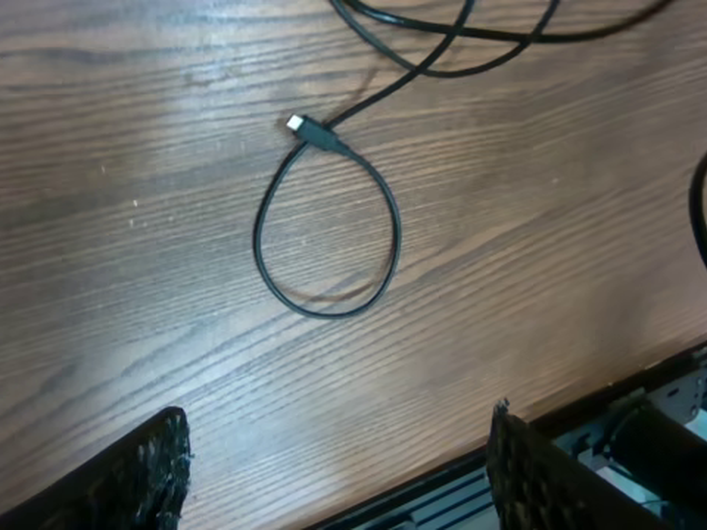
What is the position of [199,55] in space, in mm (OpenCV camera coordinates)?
(-77, -106, 238)

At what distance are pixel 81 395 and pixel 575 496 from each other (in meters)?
0.287

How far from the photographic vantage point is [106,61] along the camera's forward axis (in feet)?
0.737

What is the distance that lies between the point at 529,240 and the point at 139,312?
0.907 feet

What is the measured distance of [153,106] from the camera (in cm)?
23.9

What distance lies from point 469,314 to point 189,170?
8.93 inches

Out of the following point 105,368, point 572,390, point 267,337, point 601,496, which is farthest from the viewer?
point 572,390

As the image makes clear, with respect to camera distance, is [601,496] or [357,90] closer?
[601,496]

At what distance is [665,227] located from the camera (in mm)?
419

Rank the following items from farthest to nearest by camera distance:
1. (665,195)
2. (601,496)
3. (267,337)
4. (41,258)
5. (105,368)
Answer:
1. (665,195)
2. (267,337)
3. (105,368)
4. (41,258)
5. (601,496)

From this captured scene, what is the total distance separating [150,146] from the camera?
0.802ft

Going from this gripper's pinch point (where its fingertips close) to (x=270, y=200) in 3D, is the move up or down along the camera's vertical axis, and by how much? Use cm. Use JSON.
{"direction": "up", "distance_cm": 7.1}

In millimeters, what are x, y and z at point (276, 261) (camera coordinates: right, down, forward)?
(-47, -2, 293)

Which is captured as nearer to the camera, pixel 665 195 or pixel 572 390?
pixel 665 195

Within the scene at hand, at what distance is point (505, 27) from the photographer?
297 millimetres

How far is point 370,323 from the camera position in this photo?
13.20 inches

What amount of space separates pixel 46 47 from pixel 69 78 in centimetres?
1.5

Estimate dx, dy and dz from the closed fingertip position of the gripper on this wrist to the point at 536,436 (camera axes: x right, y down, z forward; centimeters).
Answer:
(3.3, -0.5, -1.5)

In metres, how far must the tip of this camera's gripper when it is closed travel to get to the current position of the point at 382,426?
0.294

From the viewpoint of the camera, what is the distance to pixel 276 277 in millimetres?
296

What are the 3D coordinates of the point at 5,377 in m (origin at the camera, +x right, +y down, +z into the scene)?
(-0.190, 0.061, 0.256)

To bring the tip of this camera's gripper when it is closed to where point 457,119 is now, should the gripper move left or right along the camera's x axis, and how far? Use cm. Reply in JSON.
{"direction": "right", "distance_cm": 6.9}

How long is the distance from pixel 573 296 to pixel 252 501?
0.304 metres

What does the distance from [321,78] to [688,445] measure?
14.96 inches

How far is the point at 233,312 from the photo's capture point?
29.4cm

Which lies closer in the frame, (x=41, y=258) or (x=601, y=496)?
(x=601, y=496)

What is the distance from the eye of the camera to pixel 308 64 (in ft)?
0.854
